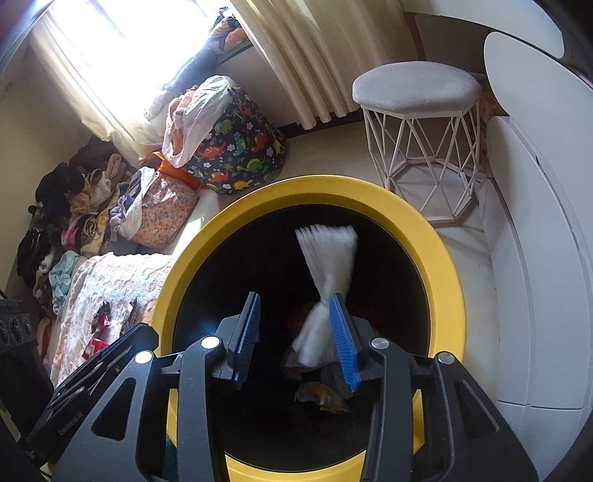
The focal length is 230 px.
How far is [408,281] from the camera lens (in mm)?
154

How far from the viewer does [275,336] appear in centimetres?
31.3

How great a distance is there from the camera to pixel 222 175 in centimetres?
109.3

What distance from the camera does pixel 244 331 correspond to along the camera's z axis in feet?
0.28

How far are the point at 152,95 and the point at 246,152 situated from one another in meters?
1.12

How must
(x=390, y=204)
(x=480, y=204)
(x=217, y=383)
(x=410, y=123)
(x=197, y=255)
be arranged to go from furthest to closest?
(x=480, y=204) > (x=410, y=123) > (x=197, y=255) > (x=390, y=204) > (x=217, y=383)

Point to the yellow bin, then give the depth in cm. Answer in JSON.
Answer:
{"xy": [441, 267], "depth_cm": 11.2}

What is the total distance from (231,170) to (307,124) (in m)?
0.45

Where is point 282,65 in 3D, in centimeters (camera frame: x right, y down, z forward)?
(-5.8, -79.1, 78.3)

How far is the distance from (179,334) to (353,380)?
0.671 feet

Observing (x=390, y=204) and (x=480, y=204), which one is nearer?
(x=390, y=204)

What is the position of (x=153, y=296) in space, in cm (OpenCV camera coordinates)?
(-19.8, 7.4, 26.8)

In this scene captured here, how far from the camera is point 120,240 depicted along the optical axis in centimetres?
131.8

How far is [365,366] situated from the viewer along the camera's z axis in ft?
0.23

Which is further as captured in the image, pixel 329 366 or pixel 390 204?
pixel 329 366

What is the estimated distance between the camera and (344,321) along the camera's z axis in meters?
0.09

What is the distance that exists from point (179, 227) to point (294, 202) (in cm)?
137.9

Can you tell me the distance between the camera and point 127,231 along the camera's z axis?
3.762 ft
